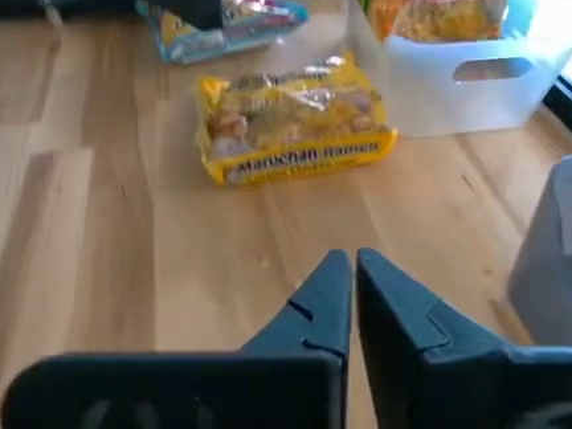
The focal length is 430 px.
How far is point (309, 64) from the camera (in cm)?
40.0
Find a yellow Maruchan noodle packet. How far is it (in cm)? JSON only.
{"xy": [294, 123], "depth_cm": 28.2}
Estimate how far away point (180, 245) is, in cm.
26.0
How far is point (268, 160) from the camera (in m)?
0.283
